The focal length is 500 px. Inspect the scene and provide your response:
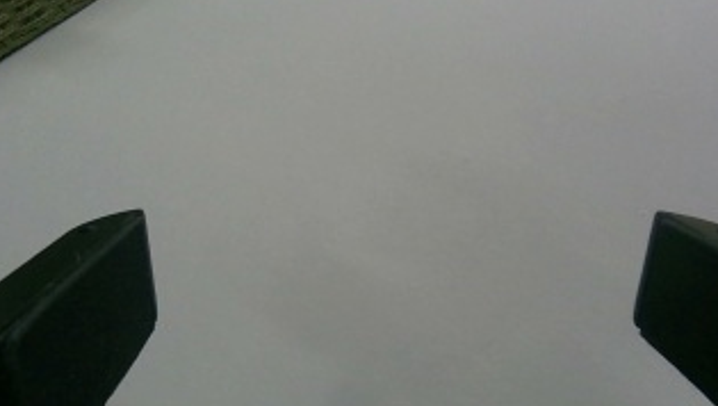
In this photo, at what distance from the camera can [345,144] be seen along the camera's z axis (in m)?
0.277

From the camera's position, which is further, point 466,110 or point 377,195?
point 466,110

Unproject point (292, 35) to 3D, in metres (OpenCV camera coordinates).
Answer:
(-0.047, -0.118, 0.348)

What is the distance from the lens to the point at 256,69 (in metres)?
0.331

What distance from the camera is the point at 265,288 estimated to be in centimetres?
23.0

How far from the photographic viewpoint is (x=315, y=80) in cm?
31.5

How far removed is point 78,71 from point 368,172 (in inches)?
9.86

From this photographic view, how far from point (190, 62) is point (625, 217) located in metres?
0.290

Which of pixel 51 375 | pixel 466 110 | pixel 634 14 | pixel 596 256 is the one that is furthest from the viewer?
pixel 634 14

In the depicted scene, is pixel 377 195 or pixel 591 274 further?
pixel 377 195

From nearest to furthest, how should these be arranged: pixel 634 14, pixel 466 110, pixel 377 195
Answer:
pixel 377 195
pixel 466 110
pixel 634 14

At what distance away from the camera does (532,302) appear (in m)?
0.206

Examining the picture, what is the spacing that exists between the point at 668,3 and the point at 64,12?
1.479 ft

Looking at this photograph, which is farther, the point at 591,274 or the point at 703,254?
the point at 591,274

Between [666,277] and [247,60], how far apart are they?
0.305m

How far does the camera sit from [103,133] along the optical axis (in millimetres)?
316

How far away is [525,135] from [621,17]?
4.51 inches

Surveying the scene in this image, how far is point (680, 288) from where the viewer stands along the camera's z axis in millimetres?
84

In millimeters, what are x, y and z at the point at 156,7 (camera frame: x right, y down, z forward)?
(-167, -160, 401)

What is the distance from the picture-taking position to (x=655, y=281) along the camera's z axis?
0.292 feet

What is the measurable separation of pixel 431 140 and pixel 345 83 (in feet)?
0.243

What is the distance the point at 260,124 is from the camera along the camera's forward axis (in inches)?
11.74

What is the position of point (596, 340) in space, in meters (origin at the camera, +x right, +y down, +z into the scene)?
(0.091, 0.053, 0.193)
